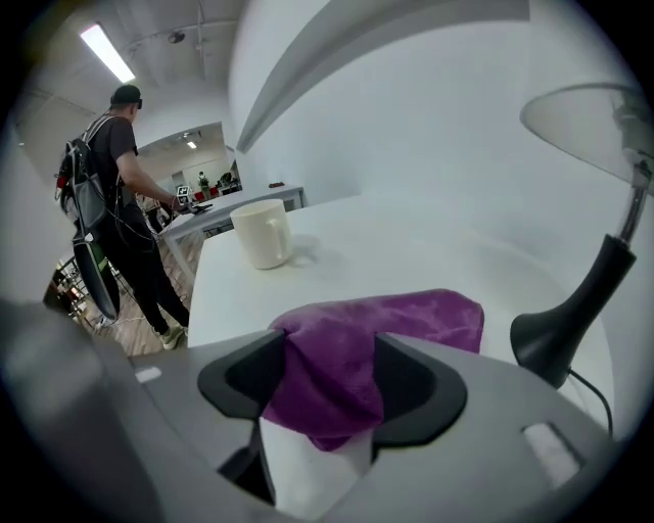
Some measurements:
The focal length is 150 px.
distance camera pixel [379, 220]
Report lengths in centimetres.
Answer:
Close to 38.6 centimetres.
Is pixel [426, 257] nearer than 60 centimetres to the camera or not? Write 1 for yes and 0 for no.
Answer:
1
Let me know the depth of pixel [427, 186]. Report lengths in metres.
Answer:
0.375 metres from the camera.
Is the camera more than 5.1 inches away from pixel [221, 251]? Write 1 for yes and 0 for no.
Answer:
1
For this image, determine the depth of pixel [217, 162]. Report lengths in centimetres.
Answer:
It's about 319.0 centimetres away.
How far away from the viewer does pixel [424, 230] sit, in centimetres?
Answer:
32.7 centimetres or so.
